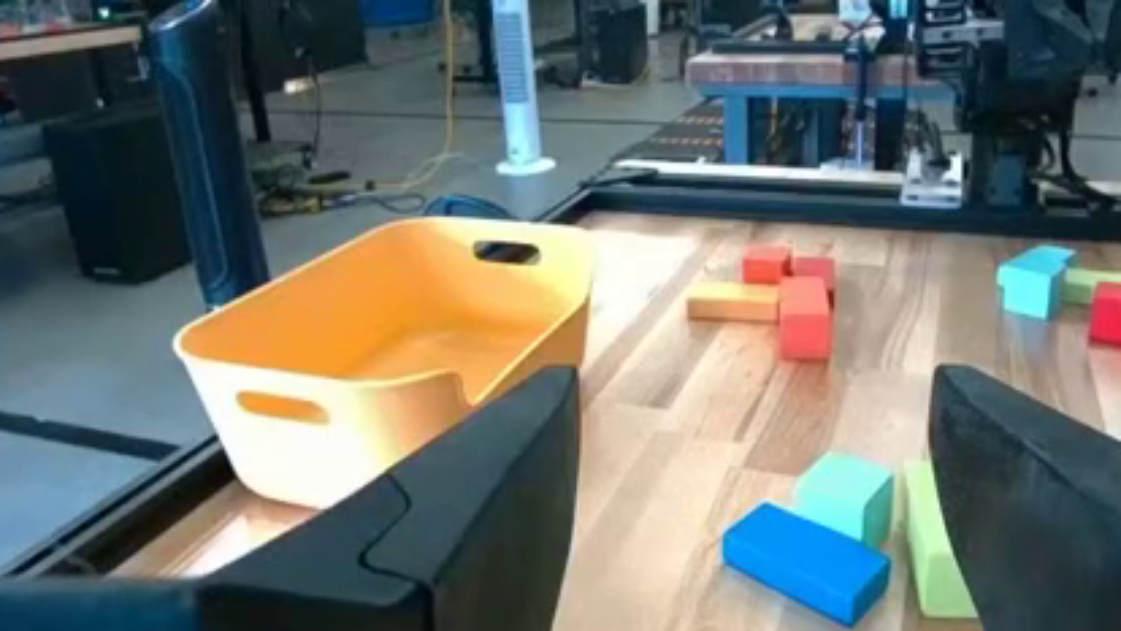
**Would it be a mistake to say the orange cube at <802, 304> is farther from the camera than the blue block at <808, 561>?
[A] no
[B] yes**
[A] no

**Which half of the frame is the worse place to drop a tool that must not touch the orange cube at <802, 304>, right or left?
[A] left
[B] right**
[B] right

